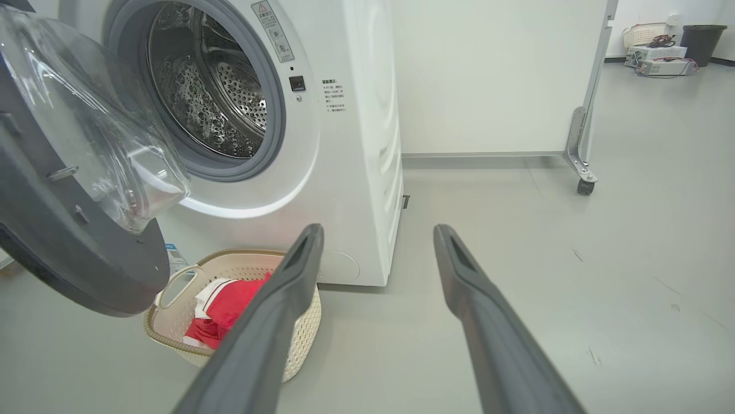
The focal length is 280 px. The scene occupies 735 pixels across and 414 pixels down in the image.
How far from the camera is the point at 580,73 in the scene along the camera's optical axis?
0.82m

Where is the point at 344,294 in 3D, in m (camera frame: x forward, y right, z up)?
(0.693, -0.055, -0.160)

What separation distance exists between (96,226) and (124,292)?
71 millimetres

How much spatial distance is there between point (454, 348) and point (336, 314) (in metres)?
0.26

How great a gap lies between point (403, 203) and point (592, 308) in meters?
0.60

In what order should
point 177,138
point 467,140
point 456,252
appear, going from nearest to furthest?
1. point 456,252
2. point 177,138
3. point 467,140

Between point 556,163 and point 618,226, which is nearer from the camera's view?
point 618,226

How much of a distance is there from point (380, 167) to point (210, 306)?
0.42 metres

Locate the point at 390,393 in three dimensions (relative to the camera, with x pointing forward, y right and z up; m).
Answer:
(0.494, 0.041, -0.291)

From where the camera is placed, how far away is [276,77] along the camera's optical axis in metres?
0.44

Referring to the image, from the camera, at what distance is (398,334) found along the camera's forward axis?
0.59 metres

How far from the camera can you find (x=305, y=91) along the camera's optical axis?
17.25 inches

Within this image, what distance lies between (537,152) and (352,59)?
885 millimetres

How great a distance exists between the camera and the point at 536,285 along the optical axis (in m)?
0.64

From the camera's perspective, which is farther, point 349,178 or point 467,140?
point 467,140

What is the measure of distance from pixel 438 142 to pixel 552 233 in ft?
1.65

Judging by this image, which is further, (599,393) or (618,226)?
(618,226)

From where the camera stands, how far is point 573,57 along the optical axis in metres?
0.81

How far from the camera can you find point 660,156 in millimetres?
1009

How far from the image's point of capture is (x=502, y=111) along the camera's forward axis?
3.096 feet

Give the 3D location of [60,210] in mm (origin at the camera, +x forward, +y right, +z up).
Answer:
(236, -269, 16)

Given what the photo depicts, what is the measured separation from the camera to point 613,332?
52.3 centimetres

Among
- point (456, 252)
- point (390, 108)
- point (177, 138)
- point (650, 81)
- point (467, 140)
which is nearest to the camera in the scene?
point (456, 252)
